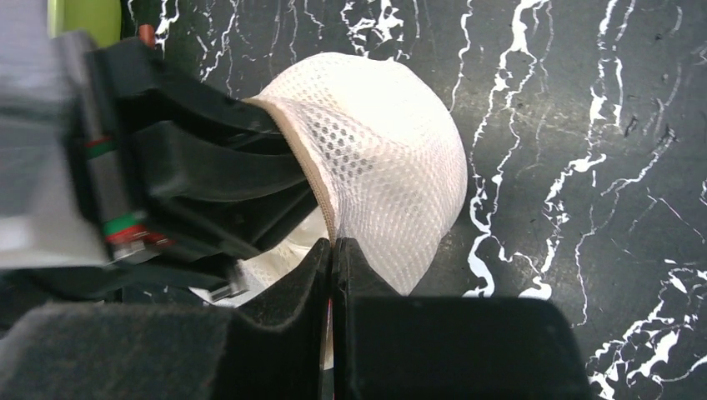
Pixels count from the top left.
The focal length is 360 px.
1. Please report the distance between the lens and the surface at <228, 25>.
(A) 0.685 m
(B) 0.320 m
B
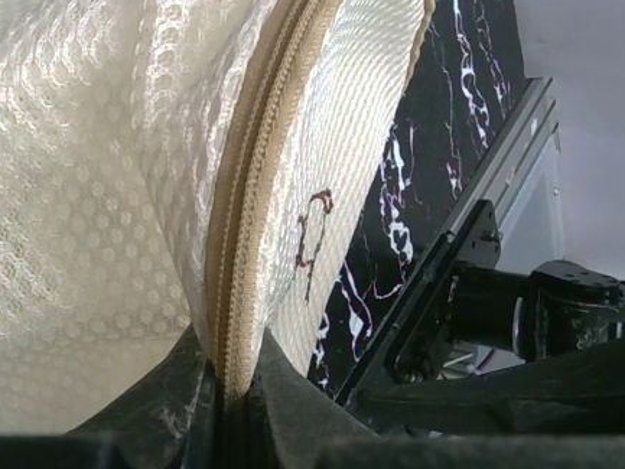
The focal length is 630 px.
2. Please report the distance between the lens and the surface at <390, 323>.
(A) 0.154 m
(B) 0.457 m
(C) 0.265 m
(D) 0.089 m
B
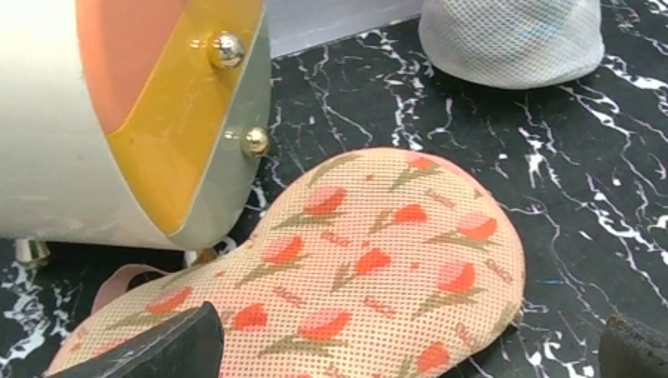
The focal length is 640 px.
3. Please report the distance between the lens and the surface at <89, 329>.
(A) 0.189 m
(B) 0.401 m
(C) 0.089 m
B
